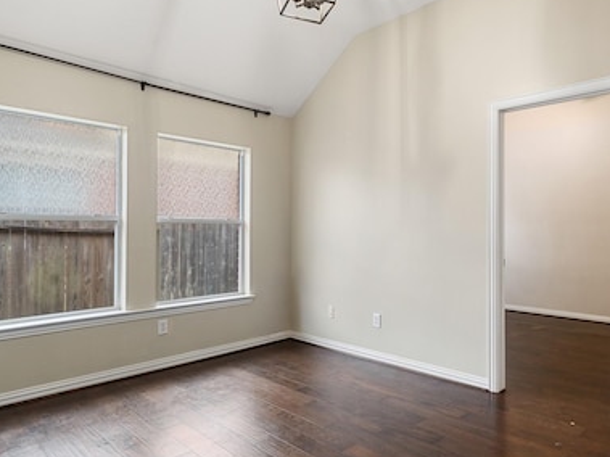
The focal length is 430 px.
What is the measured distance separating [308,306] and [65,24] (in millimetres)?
3079

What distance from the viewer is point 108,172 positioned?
3893 mm

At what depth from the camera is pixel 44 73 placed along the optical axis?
353cm

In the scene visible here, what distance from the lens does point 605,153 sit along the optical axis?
197 inches

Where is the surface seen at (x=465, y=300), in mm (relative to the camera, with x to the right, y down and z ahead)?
(1254, 554, 3139)

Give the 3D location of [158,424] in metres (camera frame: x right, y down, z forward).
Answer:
(-0.88, 1.23, 2.87)

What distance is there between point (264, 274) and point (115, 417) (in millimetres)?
2010

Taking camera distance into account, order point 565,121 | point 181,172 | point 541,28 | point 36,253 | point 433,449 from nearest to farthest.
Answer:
point 433,449 < point 541,28 < point 36,253 < point 181,172 < point 565,121

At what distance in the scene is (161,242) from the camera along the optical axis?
13.6 ft

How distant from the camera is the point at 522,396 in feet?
9.30

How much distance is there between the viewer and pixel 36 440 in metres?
2.76

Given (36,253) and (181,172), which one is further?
(181,172)

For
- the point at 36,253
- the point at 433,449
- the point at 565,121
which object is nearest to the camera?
the point at 433,449

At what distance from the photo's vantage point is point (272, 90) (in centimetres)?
447

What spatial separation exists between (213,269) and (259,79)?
1.90m

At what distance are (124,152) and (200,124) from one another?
2.35ft

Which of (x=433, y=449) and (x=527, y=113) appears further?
(x=527, y=113)

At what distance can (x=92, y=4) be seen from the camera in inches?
130

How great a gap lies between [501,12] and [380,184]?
1.64 m

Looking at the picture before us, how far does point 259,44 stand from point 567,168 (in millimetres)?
4314

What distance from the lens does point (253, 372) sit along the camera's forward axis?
377 centimetres

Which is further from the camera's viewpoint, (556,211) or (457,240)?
(556,211)

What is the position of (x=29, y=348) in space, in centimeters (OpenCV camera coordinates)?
(-190, 86, 344)
